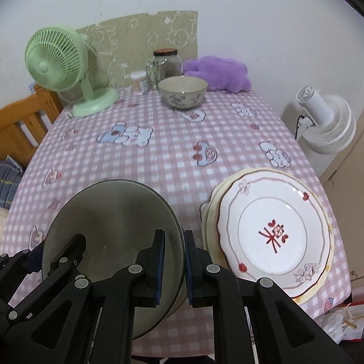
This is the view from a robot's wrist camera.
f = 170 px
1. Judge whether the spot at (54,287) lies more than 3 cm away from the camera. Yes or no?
Yes.
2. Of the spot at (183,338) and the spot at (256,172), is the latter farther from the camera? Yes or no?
Yes.
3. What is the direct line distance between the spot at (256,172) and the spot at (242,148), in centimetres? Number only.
11.8
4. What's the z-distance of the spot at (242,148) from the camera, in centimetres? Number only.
33.6
